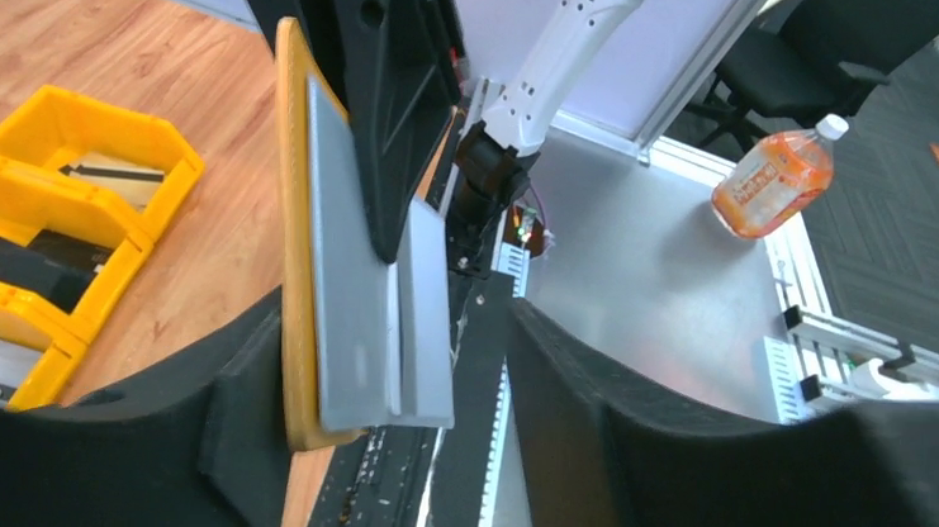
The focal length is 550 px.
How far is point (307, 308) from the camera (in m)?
0.124
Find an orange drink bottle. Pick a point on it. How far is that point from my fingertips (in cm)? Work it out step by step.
Where the fingertips would meet: at (410, 300), depth ≈ 14.9 cm
Orange drink bottle: at (781, 175), depth ≈ 74.9 cm
Forward = object depth - fingertip depth = 74.9 - 14.9 = 60.0 cm
Right of the fingertips ≈ 51.0 cm
Down from the fingertips ≈ -9.7 cm
Straight-line distance = √(forward² + right² + down²) = √(60.0² + 51.0² + (-9.7)²) = 79.3 cm
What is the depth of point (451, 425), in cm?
23.1
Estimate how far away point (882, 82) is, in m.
1.925
